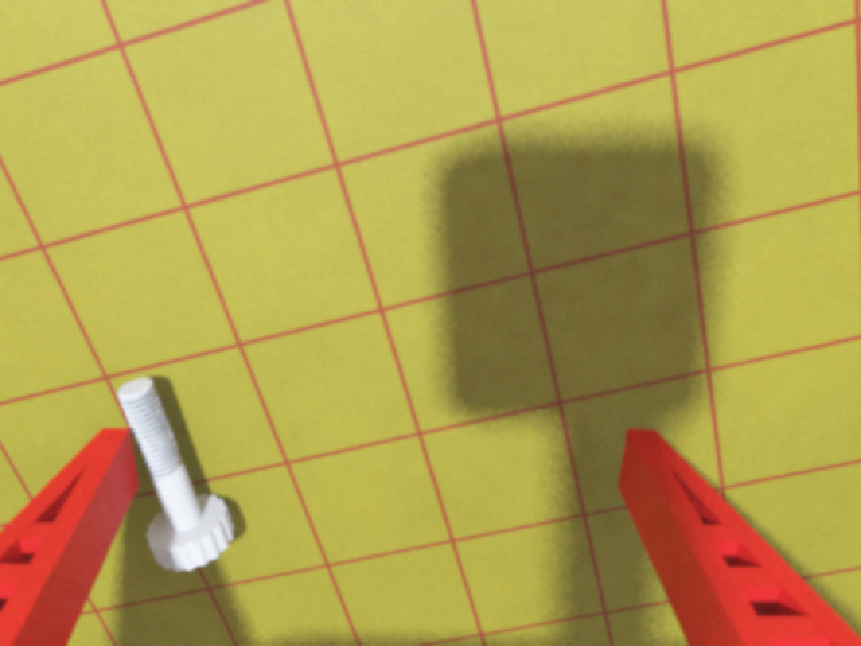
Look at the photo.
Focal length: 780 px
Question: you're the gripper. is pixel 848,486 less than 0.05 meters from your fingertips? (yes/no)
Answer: no

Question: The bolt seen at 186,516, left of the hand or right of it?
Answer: left

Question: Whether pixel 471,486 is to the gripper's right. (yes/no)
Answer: yes

